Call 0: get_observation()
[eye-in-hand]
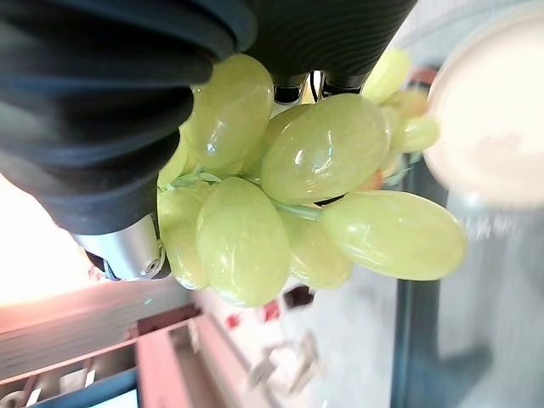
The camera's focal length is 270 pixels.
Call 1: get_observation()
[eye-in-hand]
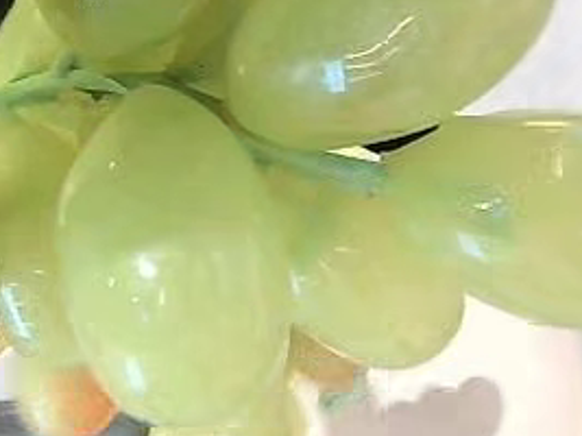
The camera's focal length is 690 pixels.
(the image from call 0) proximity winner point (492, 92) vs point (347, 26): Point (347, 26)
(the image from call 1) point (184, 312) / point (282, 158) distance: 1 inch
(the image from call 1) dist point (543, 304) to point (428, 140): 1 inch
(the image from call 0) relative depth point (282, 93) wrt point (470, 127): -9 inches
